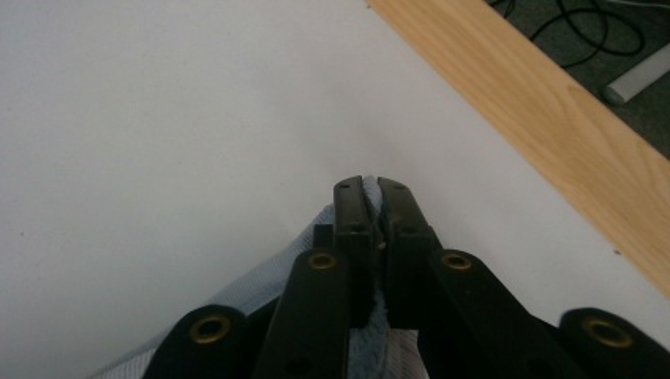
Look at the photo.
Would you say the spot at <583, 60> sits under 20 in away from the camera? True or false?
False.
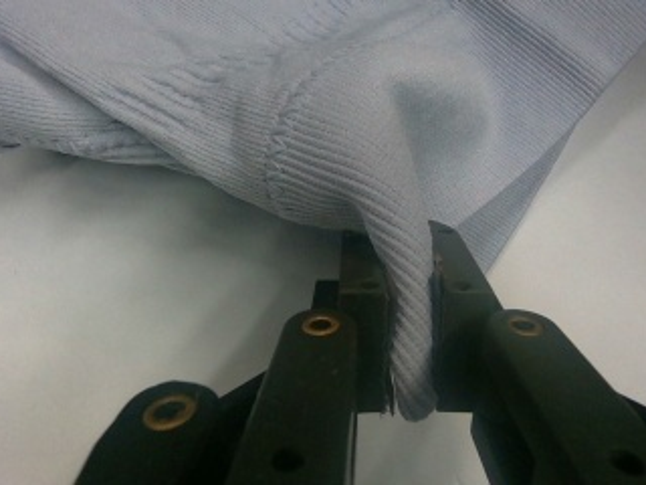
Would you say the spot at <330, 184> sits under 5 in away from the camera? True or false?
True.
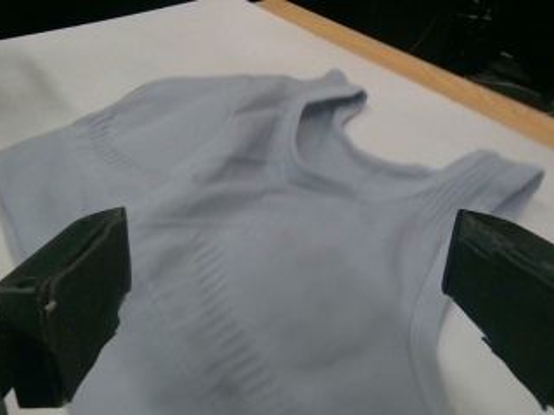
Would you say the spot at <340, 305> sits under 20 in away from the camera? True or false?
True.
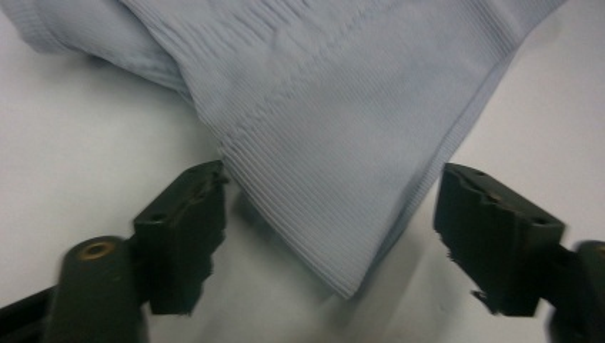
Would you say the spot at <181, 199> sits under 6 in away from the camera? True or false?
True.
